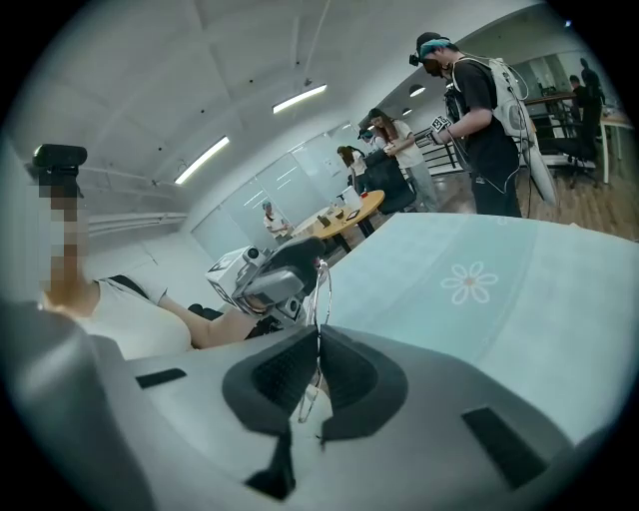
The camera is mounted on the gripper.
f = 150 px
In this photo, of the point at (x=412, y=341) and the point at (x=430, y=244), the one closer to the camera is the point at (x=412, y=341).
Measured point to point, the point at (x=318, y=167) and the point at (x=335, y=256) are 241 centimeters apart.
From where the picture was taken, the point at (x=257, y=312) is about 21 centimeters away.
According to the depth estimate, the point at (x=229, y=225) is 345 centimeters from the camera.
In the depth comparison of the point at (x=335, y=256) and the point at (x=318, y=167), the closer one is the point at (x=335, y=256).
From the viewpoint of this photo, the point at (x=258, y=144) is 310 centimeters away.
